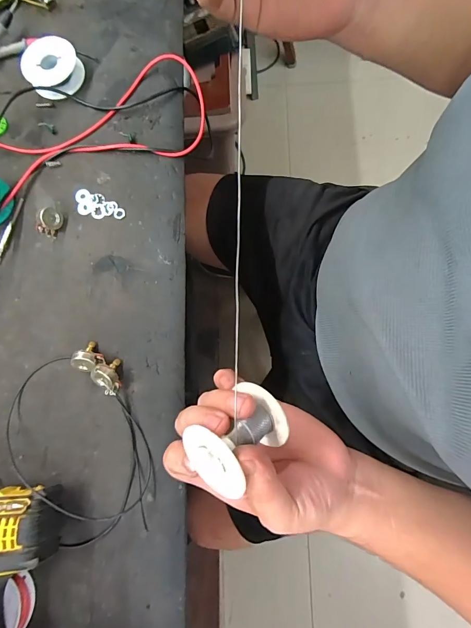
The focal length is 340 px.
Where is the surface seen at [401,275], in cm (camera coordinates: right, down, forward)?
(15.1, -3.6, 31.1)

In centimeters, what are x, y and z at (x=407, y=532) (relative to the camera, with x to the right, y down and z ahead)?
(13.6, 17.3, 28.4)

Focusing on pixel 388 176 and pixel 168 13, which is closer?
pixel 168 13

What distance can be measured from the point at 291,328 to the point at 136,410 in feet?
0.842

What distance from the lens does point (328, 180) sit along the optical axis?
4.217ft

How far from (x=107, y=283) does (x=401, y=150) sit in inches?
49.55

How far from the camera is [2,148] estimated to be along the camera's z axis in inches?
14.45

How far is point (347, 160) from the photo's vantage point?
48.77 inches

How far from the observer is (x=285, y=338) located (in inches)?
20.33

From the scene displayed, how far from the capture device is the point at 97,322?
344 mm

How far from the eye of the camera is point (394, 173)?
126.7 centimetres

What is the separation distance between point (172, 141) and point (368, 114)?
3.356 feet

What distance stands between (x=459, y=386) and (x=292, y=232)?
1.011ft

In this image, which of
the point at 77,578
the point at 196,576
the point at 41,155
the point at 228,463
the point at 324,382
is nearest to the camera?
the point at 228,463

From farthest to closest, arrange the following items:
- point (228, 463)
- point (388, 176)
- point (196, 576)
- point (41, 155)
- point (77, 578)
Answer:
point (388, 176)
point (196, 576)
point (41, 155)
point (77, 578)
point (228, 463)

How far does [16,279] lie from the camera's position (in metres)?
0.352

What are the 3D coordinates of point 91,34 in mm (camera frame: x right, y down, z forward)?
(-171, -333, 384)

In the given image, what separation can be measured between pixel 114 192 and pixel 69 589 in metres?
0.379

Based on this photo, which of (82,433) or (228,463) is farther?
(82,433)

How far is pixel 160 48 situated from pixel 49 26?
0.470ft

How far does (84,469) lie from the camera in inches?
12.90

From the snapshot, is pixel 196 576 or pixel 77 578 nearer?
pixel 77 578

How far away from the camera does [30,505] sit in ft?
0.925
